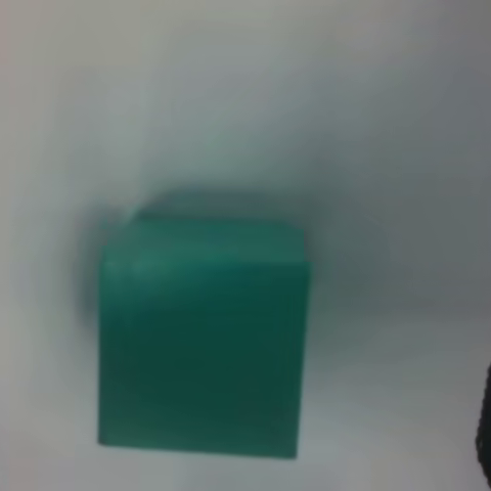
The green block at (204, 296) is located 0.020 m from the end effector's fingertips.
